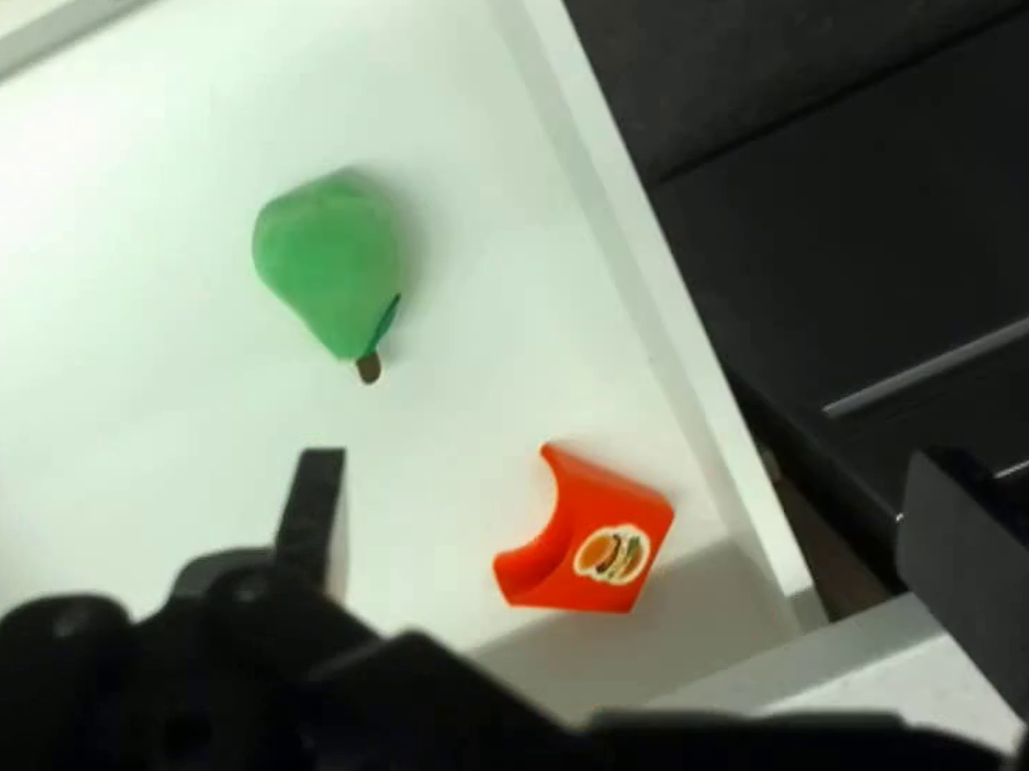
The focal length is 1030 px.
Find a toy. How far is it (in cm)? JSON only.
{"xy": [632, 494], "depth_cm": 51.5}
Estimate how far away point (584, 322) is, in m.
0.501
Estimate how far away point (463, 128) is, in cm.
46.7
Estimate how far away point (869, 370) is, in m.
0.548
